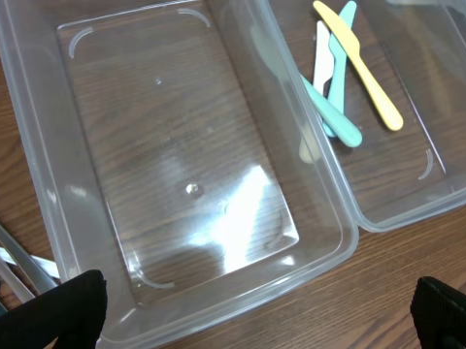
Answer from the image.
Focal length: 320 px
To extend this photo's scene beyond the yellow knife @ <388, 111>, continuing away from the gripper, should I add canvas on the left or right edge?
Right.
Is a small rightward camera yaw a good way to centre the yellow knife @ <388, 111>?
Yes.
